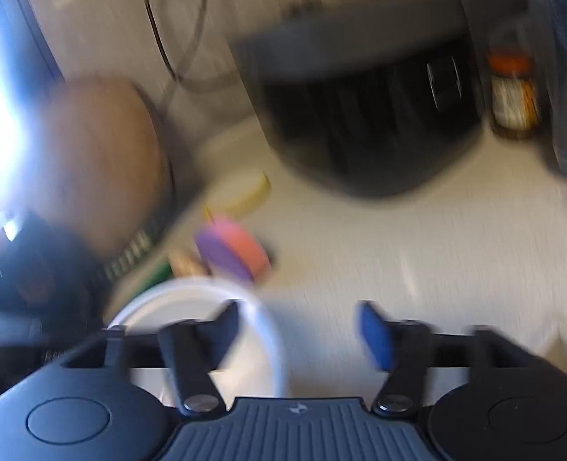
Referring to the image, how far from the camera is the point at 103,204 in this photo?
460mm

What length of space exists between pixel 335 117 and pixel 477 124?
191 millimetres

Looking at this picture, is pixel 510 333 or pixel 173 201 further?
pixel 173 201

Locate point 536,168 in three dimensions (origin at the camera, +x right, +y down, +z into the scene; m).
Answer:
(0.307, -0.076, 0.308)

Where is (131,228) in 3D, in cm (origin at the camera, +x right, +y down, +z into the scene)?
(-23.6, -0.2, 47.3)

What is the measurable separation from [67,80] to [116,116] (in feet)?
0.399

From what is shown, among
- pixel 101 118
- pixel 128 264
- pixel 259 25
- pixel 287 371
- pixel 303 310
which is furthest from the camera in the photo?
pixel 259 25

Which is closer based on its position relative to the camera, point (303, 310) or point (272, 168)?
point (303, 310)

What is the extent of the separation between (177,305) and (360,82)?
0.248m

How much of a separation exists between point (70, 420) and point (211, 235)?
0.975 feet

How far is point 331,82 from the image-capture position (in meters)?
0.292

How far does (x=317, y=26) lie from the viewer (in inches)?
10.02

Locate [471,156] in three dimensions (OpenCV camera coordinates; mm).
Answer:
(247, -98, 377)

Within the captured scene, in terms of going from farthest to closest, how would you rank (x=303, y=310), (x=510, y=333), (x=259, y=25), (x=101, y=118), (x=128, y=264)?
(x=259, y=25)
(x=128, y=264)
(x=101, y=118)
(x=303, y=310)
(x=510, y=333)

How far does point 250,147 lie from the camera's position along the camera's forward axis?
0.639m

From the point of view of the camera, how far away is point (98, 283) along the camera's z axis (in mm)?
473

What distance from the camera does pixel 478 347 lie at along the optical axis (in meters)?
0.070

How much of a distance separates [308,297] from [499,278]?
0.182 meters

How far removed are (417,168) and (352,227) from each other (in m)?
0.100

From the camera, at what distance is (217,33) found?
52.8cm

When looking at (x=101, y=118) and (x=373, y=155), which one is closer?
(x=373, y=155)

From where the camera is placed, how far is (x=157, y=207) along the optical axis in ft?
1.612

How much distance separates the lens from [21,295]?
0.942ft
